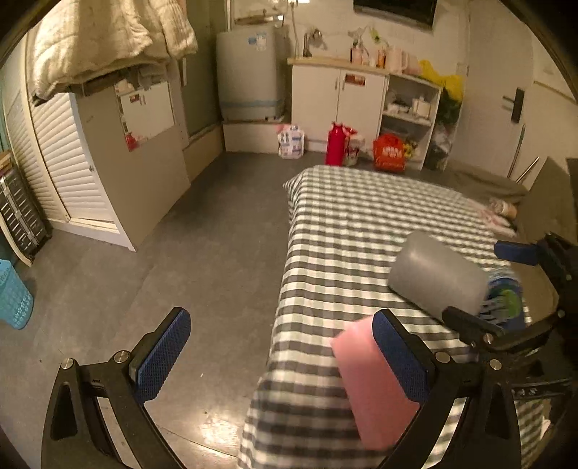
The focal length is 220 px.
depth to the pink faceted cup @ (372, 389):
11 centimetres
depth to the grey cup @ (437, 277):
17 centimetres
depth to the checked table @ (346, 231):
29 centimetres
depth to the washing machine @ (249, 83):
132 centimetres
depth to the surface at (262, 130):
158 centimetres
depth to the surface at (207, 244):
99 centimetres
lens-to-surface at (343, 76) distance:
124 centimetres
